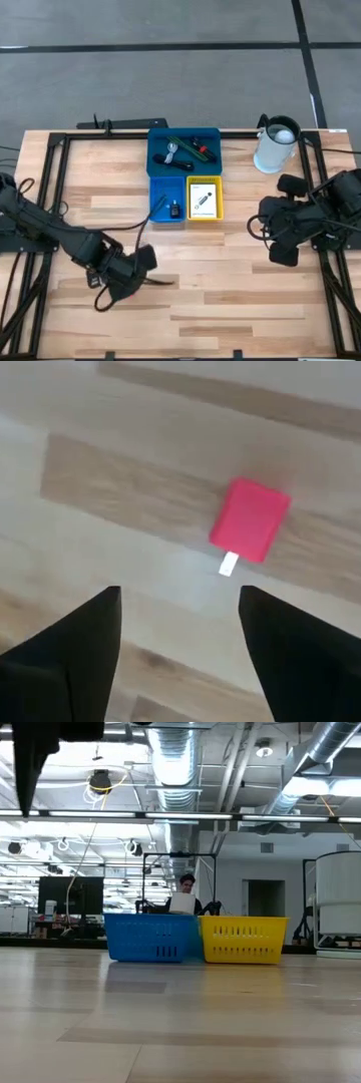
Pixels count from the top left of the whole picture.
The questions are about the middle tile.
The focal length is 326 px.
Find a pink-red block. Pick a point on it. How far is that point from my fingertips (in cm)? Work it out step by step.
Where the fingertips would meet: at (184, 601), depth ≈ 11.0 cm
Pink-red block: at (250, 520), depth ≈ 17.8 cm
Ahead = object depth - fingertip depth = 17.8 - 11.0 = 6.8 cm
Right of the fingertips ≈ 4.2 cm
Down from the fingertips ≈ -3.2 cm
Total distance = sqrt(ahead^2 + right^2 + down^2) = sqrt(6.8^2 + 4.2^2 + (-3.2)^2) = 8.6 cm
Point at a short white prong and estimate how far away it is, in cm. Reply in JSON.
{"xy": [229, 564], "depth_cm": 21.6}
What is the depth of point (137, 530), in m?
0.227
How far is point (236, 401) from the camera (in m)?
0.192
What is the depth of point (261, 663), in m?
0.091
